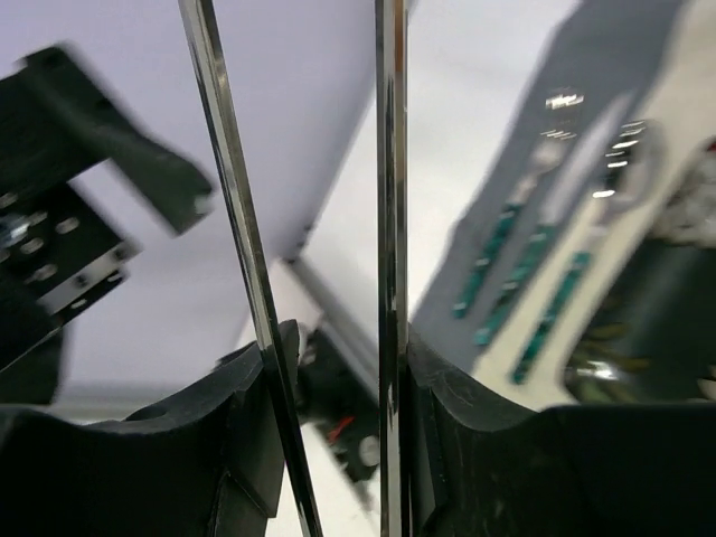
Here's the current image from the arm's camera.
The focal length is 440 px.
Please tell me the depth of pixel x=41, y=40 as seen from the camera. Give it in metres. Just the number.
0.466
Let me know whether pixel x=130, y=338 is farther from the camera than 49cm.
yep
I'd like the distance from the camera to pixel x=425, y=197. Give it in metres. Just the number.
0.477
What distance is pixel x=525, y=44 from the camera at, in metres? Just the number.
0.411
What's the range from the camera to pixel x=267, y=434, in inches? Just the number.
3.9
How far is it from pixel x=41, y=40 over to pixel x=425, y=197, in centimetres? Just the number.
44.2
